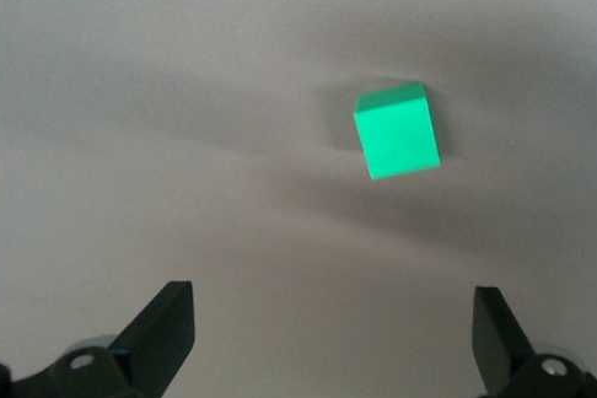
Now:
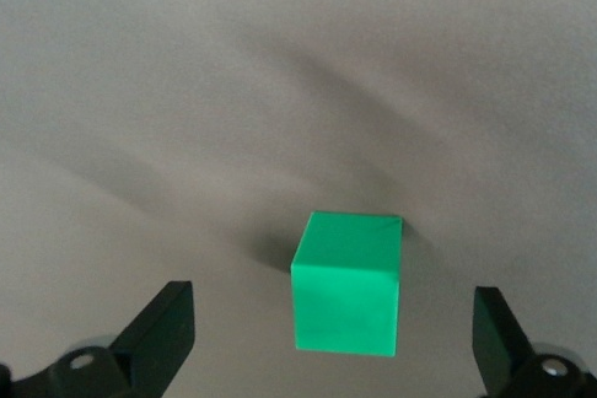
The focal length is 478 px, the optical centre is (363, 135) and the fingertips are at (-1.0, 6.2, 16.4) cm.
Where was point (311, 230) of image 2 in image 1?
[361, 99]
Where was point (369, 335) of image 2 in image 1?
[418, 152]
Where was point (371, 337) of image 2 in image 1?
[420, 152]
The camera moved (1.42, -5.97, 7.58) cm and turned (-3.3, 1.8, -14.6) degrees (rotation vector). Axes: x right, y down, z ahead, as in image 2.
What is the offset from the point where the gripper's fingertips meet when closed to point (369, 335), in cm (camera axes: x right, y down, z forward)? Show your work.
Match in image 1: (418, 152)
Lens distortion: small
With the camera's turn undone = (418, 152) rotated by (3.3, -1.8, 14.6) degrees = (400, 136)
Disparity in y = 136 - 335 = -199 px
Pixels from centre = 136 - 135 = 1 px
Depth = (focal length * move down - pixels from centre * move ahead) / disparity = (478 * (-5.97) - 1 * 7.58) / (-199) = (-2853.66 - 7.58) / (-199) = -2861.24 / (-199) = 14.4 cm
Right of the camera = (x - centre x) * depth / focal length = (369 - 363) * 14.4 / 478 = 0.2 cm
Down from the camera = (y - centre y) * depth / focal length = (335 - 135) * 14.4 / 478 = 6.0 cm
From the fingertips = (right, down, depth) - fingertips = (0.2, 6.0, 14.4) - (-1.0, 6.2, 16.4) = (1.2, -0.2, -2.0) cm
Would closing now pinch that exact spot? yes
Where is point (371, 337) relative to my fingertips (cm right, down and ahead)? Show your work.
Match in image 1: (420, 152)
Lens distortion: small
With the camera's turn undone = (420, 152) rotated by (3.3, -1.8, 14.6) degrees = (402, 137)
Disparity in y = 137 - 337 = -200 px
Pixels from centre = 137 - 135 = 2 px
Depth = (focal length * move down - pixels from centre * move ahead) / disparity = (478 * (-5.97) - 2 * 7.58) / (-200) = (-2853.66 - 15.16) / (-200) = -2868.82 / (-200) = 14.3 cm
Right of the camera = (x - centre x) * depth / focal length = (371 - 363) * 14.3 / 478 = 0.2 cm
Down from the camera = (y - centre y) * depth / focal length = (337 - 135) * 14.3 / 478 = 6.0 cm
From the fingertips = (right, down, depth) - fingertips = (0.2, 6.0, 14.3) - (-1.0, 6.2, 16.4) = (1.2, -0.2, -2.1) cm
Would closing now pinch that exact spot? yes
